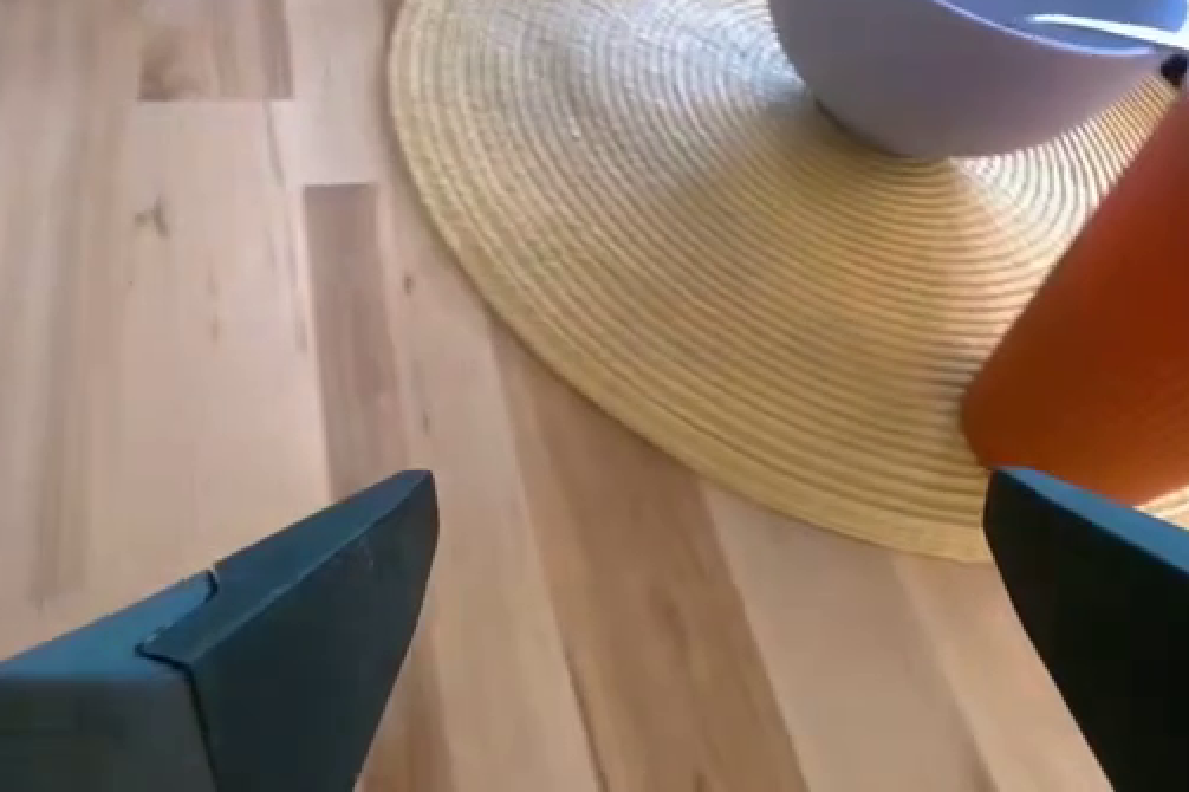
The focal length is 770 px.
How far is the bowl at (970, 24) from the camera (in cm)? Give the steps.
Real size ≈ 11.4 cm
Opposite edges: (785, 49), (1168, 49)
Apparent size = 1168 - 785 = 383 px
Distance from the camera = focal length * real size / apparent size = 770 * 11.4 / 383 = 22.9 cm
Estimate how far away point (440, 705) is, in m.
0.155
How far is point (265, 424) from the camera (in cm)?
18.0
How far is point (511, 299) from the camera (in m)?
0.214
